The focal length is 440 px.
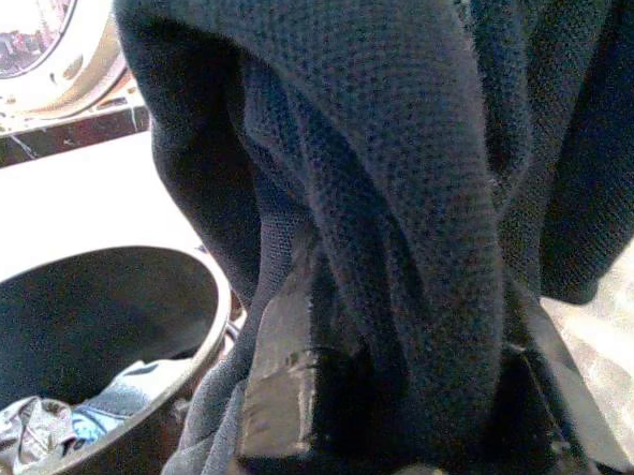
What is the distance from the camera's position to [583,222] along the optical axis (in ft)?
0.302

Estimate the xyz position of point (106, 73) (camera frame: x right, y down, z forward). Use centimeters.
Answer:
(-14.3, -11.2, 28.8)

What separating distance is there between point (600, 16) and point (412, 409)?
0.074 meters

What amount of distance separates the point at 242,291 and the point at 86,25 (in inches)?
8.58

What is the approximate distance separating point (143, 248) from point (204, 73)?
437 mm

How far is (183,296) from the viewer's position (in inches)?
18.61

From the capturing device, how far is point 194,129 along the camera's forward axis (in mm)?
83

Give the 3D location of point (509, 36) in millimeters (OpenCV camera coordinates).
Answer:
(27, -29, 60)

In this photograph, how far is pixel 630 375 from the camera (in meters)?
0.087

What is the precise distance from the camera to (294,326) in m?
0.063

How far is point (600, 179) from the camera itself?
8.7cm

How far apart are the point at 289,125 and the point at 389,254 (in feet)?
0.075

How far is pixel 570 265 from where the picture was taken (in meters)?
0.098

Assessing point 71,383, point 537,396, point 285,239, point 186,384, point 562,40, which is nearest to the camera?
point 537,396

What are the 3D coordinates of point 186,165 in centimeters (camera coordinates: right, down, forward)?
(-2.8, -1.5, 9.2)

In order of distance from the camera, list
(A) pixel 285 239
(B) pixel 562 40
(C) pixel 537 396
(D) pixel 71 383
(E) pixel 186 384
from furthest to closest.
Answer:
(D) pixel 71 383 → (E) pixel 186 384 → (A) pixel 285 239 → (B) pixel 562 40 → (C) pixel 537 396

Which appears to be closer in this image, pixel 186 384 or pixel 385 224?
pixel 385 224

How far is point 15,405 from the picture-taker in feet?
1.335

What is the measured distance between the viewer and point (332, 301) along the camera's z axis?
0.211 feet

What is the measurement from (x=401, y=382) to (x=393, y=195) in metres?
0.026

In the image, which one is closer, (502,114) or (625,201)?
(502,114)

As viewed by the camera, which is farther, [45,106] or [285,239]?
[45,106]

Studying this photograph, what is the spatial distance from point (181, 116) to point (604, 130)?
0.081m
